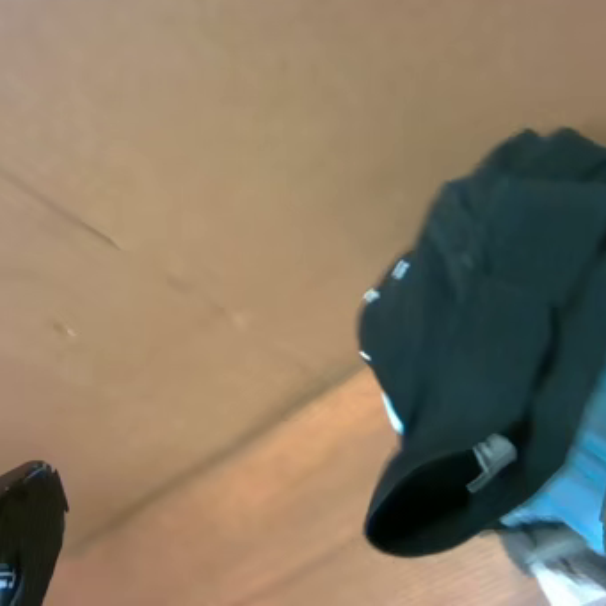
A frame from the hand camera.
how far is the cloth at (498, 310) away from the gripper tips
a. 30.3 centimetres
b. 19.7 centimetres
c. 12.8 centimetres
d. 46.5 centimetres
b

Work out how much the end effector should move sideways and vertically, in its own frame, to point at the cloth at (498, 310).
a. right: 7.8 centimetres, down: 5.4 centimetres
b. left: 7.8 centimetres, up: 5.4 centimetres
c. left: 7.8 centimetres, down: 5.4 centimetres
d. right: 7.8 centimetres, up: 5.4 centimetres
a

